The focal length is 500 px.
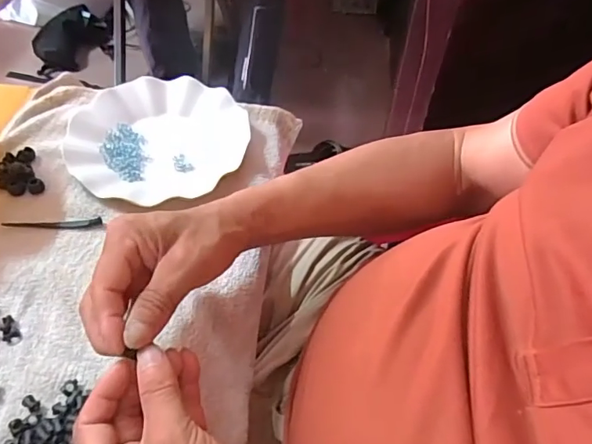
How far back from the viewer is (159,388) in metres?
0.29

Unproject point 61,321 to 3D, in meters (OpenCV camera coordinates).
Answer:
(-0.188, 0.080, 0.396)

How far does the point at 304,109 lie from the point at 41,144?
1.01 m

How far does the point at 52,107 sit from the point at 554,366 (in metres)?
0.55

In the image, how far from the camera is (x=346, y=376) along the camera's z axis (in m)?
0.30

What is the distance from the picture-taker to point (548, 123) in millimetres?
331

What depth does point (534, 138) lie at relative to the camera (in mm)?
337

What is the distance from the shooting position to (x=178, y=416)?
10.79 inches

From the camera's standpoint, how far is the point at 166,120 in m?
0.55

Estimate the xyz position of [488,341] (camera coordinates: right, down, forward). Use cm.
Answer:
(9.8, 6.1, 25.9)

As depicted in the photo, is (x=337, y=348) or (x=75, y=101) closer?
(x=337, y=348)

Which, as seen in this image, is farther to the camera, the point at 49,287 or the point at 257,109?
the point at 257,109

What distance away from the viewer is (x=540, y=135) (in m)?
0.33

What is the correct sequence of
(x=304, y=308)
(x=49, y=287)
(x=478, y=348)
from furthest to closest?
(x=304, y=308) > (x=49, y=287) > (x=478, y=348)

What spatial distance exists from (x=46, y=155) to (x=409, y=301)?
40.6 cm

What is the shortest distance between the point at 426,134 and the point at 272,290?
0.660 feet

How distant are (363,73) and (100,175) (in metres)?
1.16

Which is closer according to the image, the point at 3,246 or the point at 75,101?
the point at 3,246

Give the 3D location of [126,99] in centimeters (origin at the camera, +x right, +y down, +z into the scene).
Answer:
(-18.9, -13.7, 55.1)

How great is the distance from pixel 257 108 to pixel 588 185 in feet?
1.26

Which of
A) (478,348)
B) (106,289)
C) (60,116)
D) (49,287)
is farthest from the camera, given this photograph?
(60,116)

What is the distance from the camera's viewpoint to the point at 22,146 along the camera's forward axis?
0.52 metres

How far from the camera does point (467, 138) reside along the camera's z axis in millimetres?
441
